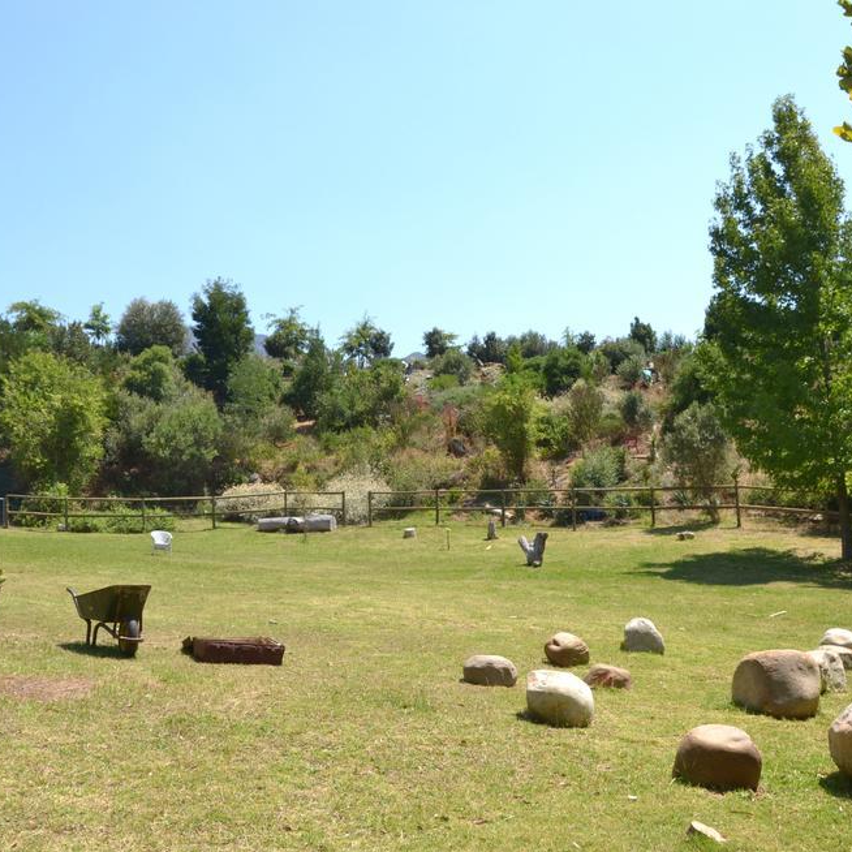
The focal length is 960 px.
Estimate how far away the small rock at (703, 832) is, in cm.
603.9
